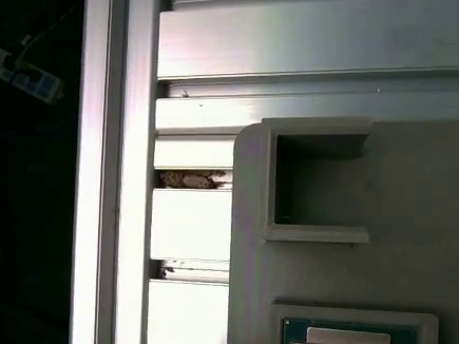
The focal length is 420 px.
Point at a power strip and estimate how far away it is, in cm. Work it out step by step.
Pixel: (46, 89)
Edges: (20, 89), (33, 65)
Span in the image = √((33 - 20)² + (89 - 65)²) = 27 px
True span ≈ 6.6 cm
Distance from the camera = focal length × true span / span in the image = 420 × 6.6 / 27 = 102.7 cm
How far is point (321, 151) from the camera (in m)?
0.151
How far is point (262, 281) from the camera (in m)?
0.163
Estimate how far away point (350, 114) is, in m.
0.164
